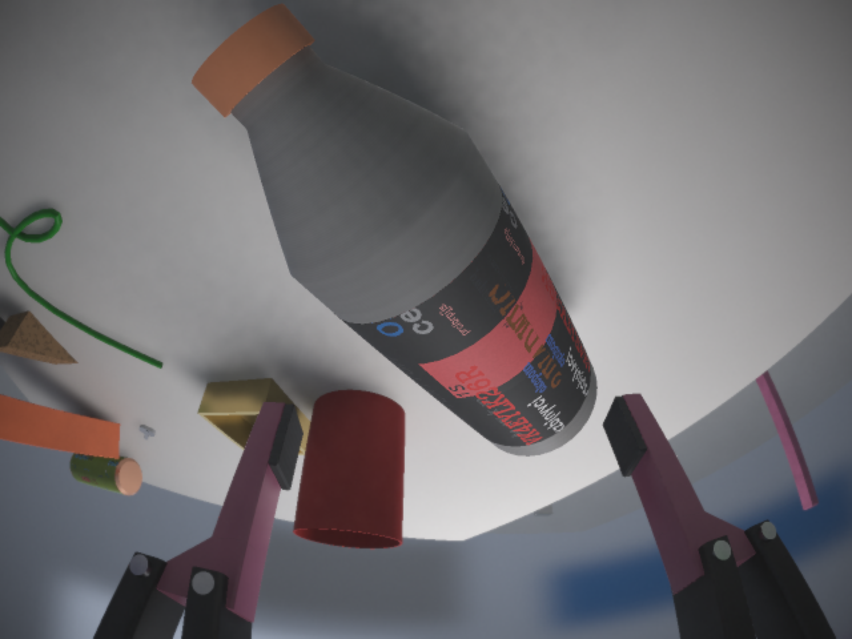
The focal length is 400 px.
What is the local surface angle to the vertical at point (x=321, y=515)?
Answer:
0°
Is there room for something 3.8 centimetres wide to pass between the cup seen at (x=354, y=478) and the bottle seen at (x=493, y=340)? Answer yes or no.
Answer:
Yes
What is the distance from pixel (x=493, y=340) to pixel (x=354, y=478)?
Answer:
14.2 centimetres
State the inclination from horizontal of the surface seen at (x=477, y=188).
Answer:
65°
